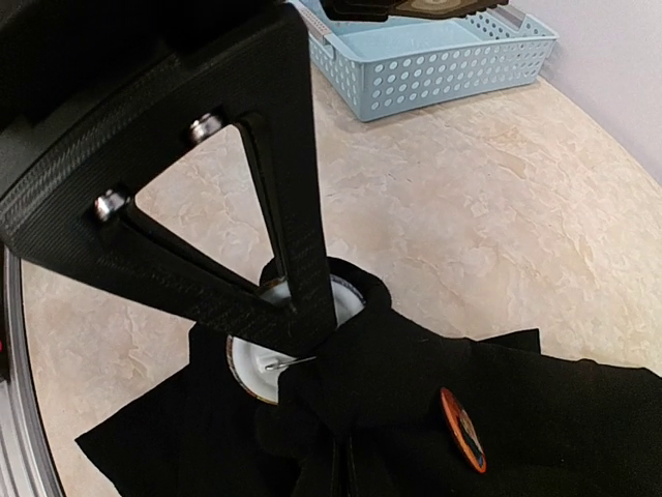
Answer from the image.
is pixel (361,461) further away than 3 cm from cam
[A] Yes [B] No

A

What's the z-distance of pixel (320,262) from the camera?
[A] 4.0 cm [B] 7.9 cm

B

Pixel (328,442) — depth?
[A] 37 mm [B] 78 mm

B

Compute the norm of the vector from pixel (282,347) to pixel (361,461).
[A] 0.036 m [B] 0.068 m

A

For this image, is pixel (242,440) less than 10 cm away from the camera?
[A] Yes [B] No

B

